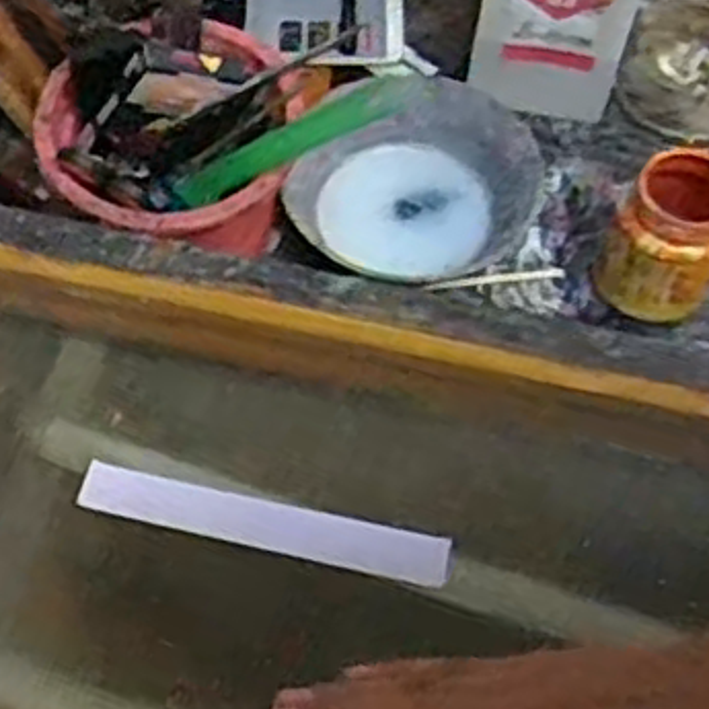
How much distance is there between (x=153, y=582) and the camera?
63.5cm

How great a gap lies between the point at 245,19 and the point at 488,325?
0.368 metres

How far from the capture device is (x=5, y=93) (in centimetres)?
77.1

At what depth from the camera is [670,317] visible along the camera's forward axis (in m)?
0.760

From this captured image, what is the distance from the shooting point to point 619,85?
825 millimetres

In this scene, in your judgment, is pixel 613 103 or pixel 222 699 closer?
pixel 222 699

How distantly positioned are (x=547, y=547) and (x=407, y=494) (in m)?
0.082

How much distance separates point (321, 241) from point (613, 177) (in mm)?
212

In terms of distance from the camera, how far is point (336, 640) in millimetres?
625

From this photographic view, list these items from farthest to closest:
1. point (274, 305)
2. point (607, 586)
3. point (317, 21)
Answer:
point (317, 21) > point (607, 586) > point (274, 305)

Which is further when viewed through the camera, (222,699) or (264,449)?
(264,449)

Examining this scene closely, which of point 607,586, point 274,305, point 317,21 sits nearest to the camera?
point 274,305

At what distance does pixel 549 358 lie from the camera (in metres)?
0.583

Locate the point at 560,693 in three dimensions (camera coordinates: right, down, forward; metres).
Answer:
(0.076, 0.126, 0.459)

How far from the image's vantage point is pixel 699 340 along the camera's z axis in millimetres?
765

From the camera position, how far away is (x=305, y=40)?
2.691 ft

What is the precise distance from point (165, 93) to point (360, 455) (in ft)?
0.765

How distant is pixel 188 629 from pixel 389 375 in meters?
0.173

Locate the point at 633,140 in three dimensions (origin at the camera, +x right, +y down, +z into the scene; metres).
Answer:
(0.187, -0.145, 0.833)

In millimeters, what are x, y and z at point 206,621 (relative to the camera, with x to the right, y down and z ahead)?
(-79, 143, 634)

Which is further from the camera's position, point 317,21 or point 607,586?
point 317,21

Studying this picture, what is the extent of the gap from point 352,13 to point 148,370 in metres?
0.303

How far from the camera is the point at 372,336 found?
59.2 cm
